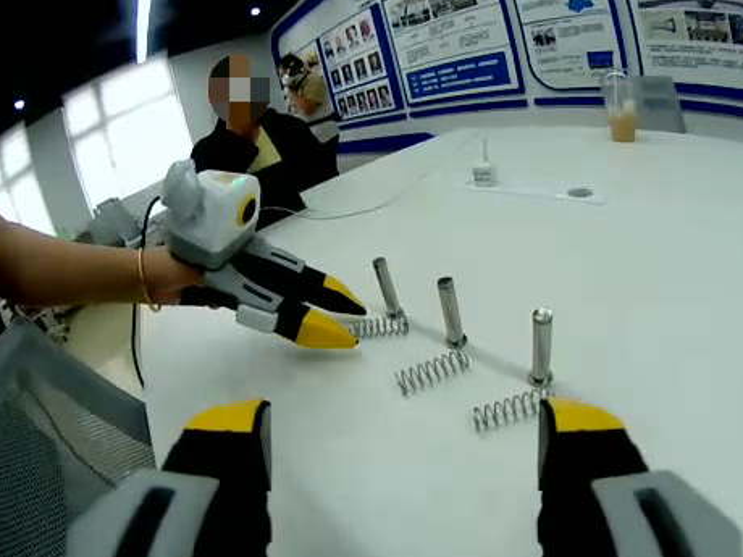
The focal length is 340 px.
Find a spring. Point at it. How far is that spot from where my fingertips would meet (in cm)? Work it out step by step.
Where the fingertips would meet: pixel (416, 399), depth ~ 12.5 cm
Spring: pixel (438, 368), depth ~ 23.7 cm
Forward = object depth - fingertip depth = 23.7 - 12.5 = 11.2 cm
Right of the fingertips ~ 1.9 cm
Down from the fingertips ~ 3.0 cm
Distance = sqrt(forward**2 + right**2 + down**2) = sqrt(11.2**2 + 1.9**2 + 3.0**2) = 11.7 cm
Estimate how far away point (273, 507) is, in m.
0.15
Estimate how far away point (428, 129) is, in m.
2.96
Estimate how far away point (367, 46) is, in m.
2.90
